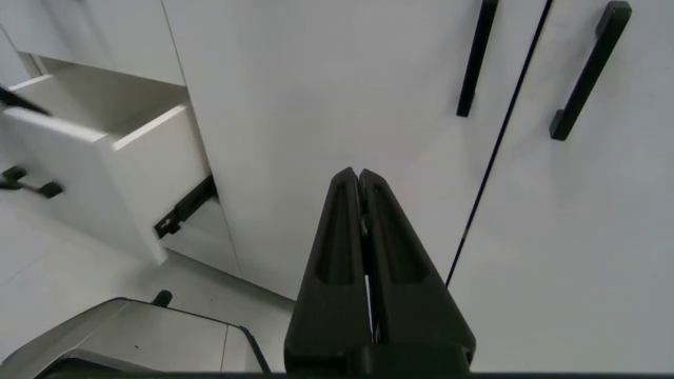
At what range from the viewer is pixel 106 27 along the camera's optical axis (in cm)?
44.3

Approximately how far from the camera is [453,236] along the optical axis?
413 mm

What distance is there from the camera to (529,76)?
0.902 ft

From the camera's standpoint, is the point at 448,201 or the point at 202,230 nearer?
the point at 448,201

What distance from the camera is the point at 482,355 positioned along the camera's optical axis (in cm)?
53.6

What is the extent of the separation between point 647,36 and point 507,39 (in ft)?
0.28

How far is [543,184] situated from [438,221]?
122mm

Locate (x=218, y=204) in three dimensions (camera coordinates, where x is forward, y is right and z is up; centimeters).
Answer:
(59.5, -20.7, -2.5)

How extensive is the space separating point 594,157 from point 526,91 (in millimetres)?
84

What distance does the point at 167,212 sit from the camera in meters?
0.51

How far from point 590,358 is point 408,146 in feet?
1.22

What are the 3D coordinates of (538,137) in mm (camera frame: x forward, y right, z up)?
(301, 177, 47)

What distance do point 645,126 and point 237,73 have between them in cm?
39.3

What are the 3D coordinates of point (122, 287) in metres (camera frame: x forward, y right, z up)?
(0.828, -0.523, -0.237)

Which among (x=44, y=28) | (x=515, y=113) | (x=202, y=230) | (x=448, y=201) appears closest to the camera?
(x=515, y=113)

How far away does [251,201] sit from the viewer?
0.55 m

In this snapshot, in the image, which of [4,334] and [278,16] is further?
[4,334]

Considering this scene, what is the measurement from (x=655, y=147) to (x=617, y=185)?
0.136 ft

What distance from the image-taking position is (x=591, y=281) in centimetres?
37.0

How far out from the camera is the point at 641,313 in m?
0.37

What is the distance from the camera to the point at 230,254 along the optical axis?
0.69 m

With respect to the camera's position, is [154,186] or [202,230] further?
[202,230]

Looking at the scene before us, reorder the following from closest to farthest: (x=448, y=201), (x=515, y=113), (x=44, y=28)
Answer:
1. (x=515, y=113)
2. (x=448, y=201)
3. (x=44, y=28)
